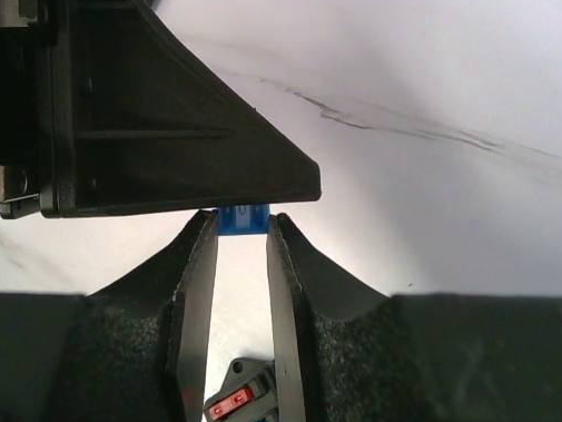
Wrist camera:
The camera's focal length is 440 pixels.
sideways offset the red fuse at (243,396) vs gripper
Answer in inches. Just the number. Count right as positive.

0.1

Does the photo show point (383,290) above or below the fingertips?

below

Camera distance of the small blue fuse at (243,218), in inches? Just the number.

5.8

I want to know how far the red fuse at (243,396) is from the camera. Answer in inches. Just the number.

7.4

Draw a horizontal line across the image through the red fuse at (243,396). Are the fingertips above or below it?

above

